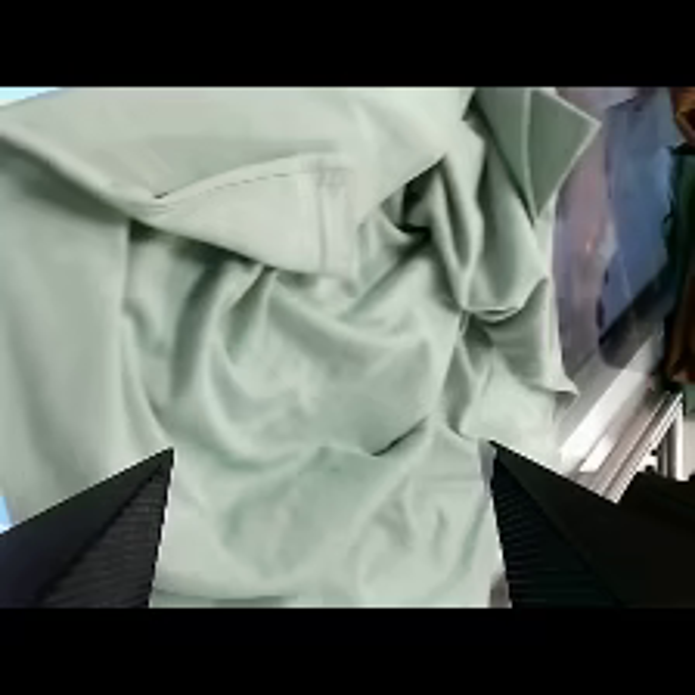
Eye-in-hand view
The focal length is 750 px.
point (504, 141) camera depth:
45cm
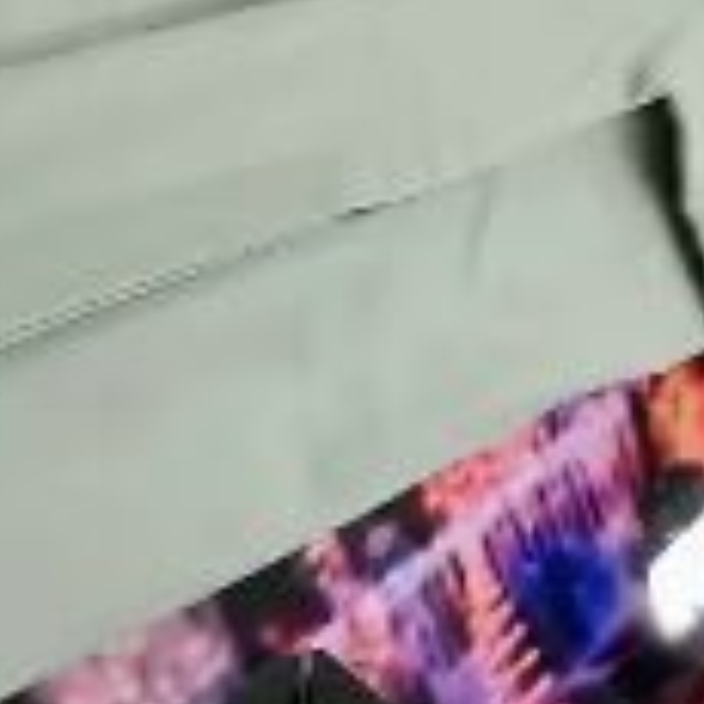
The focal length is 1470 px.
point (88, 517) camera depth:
29cm
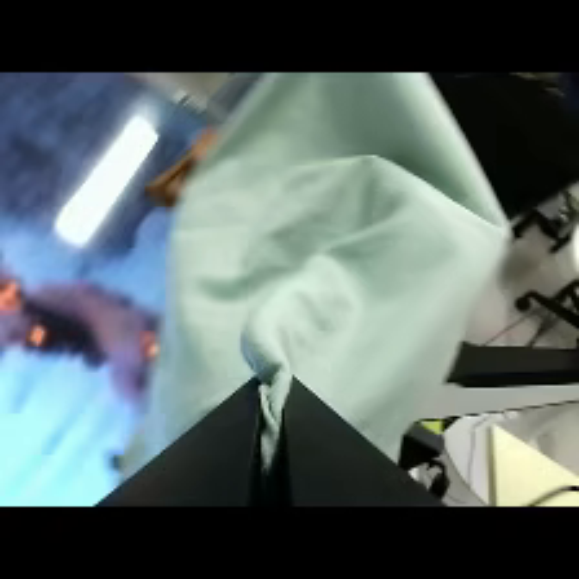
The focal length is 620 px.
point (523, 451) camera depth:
93cm
